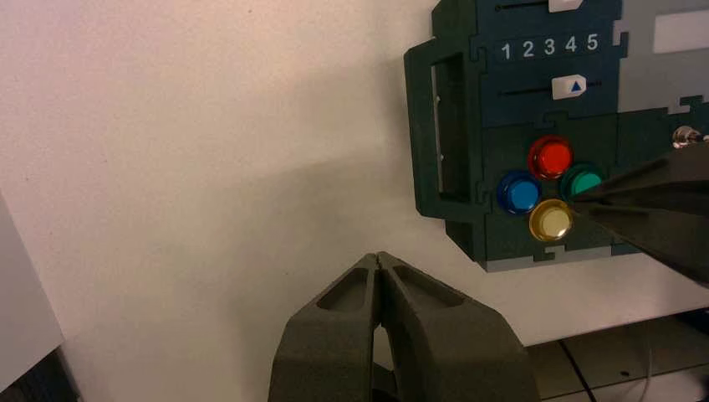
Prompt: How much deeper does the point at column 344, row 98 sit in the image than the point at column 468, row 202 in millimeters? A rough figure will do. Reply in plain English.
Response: With the point at column 468, row 202 set to zero depth, the point at column 344, row 98 sits at 61 millimeters.

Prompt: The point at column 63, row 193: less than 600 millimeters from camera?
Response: yes

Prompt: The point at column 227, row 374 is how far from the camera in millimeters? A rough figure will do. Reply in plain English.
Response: From the lens, the point at column 227, row 374 is about 390 millimeters away.

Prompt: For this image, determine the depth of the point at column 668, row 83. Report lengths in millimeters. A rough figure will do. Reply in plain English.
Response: The depth of the point at column 668, row 83 is 255 millimeters.

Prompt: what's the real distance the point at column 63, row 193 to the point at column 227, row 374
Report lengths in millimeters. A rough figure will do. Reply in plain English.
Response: The real-world distance between the point at column 63, row 193 and the point at column 227, row 374 is approximately 246 millimeters.

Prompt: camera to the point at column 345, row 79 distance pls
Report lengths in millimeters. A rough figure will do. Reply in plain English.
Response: Along the camera's viewing axis, the point at column 345, row 79 is 329 millimeters out.

